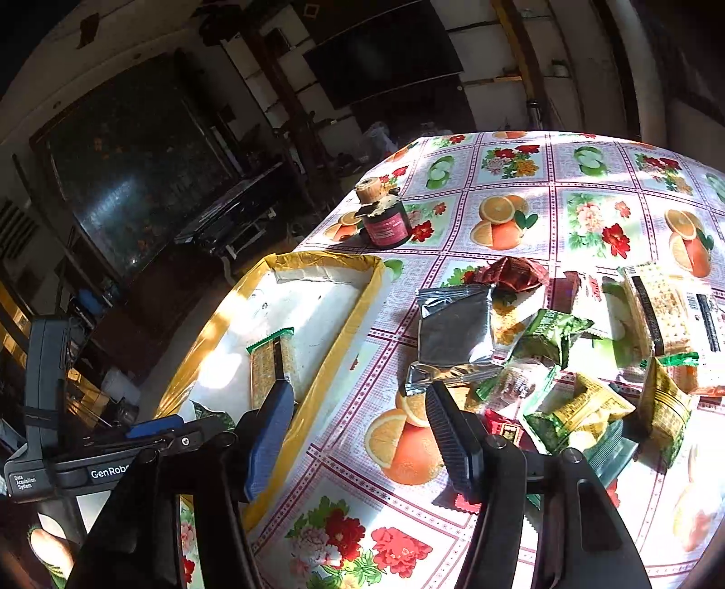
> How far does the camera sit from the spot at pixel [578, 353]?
15.7 cm
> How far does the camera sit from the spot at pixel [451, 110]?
173.0 cm
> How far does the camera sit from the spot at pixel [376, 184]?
29.9 cm
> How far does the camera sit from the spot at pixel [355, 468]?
18.0 cm
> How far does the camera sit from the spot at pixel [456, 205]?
33.6 cm
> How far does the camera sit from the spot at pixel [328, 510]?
16.2 cm
